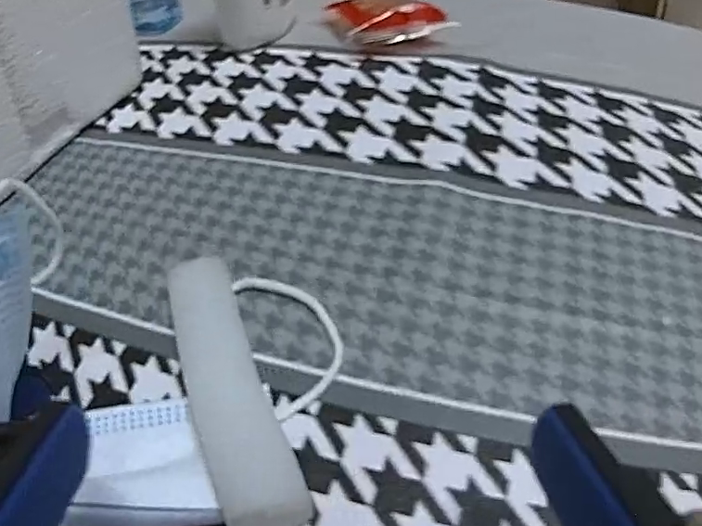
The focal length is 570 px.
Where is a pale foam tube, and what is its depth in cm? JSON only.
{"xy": [259, 484], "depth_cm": 13.3}
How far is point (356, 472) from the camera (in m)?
0.153
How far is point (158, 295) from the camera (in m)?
0.210
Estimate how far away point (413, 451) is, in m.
0.156
